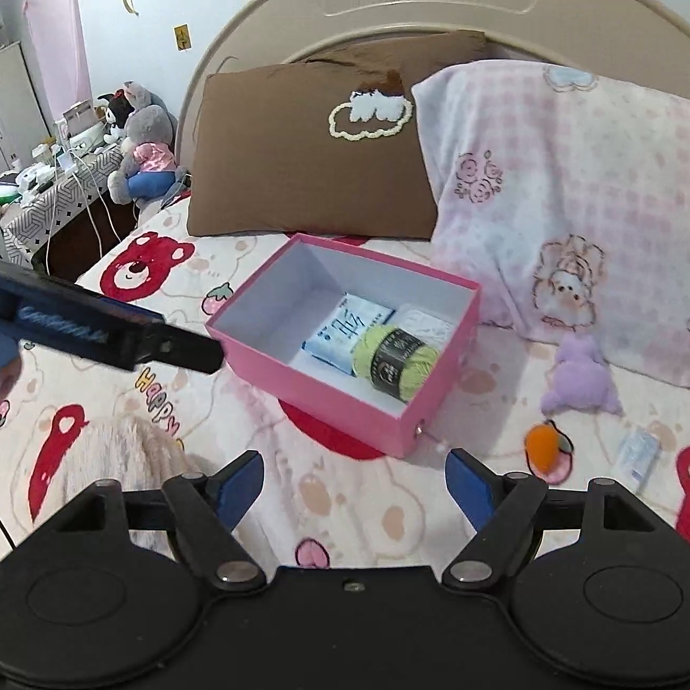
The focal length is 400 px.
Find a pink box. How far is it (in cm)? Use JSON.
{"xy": [261, 327], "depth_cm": 56.1}
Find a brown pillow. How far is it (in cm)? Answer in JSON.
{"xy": [270, 164], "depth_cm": 64.3}
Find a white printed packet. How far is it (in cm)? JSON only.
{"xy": [335, 338], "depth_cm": 52.3}
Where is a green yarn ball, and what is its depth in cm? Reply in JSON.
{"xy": [421, 355], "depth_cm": 42.7}
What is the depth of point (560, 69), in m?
0.346
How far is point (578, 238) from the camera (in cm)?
41.9
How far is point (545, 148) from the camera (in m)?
0.389
